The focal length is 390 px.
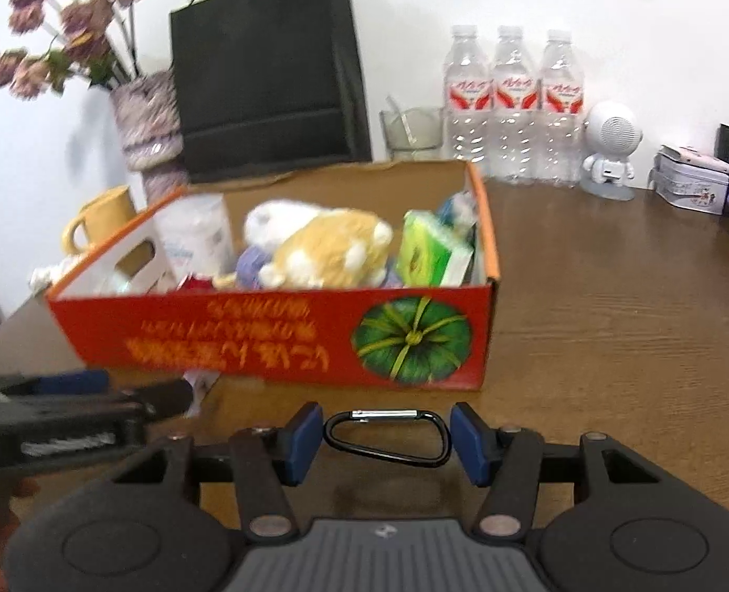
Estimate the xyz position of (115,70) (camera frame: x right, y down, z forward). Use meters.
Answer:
(-0.385, -0.351, 0.433)

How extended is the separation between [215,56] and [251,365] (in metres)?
0.44

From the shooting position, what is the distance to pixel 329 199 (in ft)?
1.30

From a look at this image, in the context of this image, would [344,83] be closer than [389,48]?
Yes

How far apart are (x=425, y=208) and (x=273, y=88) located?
256mm

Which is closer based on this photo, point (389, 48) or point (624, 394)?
point (624, 394)

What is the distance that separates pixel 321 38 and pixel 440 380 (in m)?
0.41

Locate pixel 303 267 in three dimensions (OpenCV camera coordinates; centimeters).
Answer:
(-3.6, -1.7, 22.6)

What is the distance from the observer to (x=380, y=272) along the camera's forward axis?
0.29 meters

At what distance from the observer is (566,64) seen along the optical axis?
39.2 centimetres

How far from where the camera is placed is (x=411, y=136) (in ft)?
1.68

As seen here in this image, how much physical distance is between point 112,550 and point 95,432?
0.341ft

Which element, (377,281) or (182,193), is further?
(182,193)

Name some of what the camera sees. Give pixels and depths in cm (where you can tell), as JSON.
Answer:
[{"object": "black carabiner", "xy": [386, 436], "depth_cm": 19.1}, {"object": "glass", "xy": [412, 132]}]

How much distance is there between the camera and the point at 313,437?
0.11 m

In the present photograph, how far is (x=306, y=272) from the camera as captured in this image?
8.90 inches

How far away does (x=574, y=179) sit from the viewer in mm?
486

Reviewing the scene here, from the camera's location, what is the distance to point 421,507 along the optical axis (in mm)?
155
